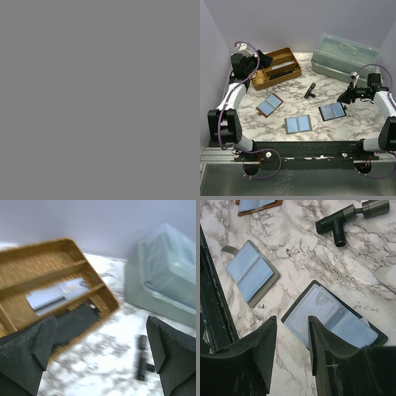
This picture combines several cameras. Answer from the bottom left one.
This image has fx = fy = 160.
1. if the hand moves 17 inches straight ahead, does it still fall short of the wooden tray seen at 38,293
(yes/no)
No.
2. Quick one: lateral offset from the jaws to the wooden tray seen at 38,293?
17 centimetres to the left.
